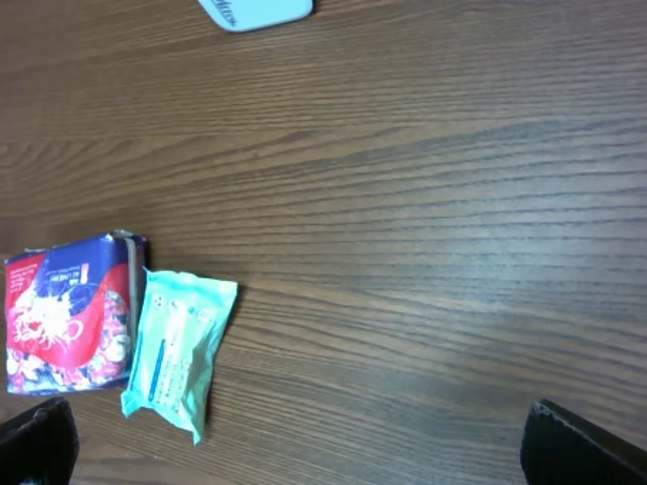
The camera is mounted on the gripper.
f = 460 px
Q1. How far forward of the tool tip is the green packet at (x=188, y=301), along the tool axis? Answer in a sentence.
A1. The green packet at (x=188, y=301) lies ahead of the gripper tips, along the gripper axis, by 9.7 inches.

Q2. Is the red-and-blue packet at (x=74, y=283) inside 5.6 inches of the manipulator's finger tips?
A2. Nope

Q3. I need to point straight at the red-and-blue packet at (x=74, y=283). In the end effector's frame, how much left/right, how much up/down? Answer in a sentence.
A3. The in-plane displacement from the gripper axis to the red-and-blue packet at (x=74, y=283) amounts to 7.2 inches left and 4.2 inches down.

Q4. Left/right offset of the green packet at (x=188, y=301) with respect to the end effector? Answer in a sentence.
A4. The lateral move that lines the hand up with the green packet at (x=188, y=301) is 3.4 inches left.

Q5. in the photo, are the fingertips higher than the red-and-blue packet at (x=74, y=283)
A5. Nope.

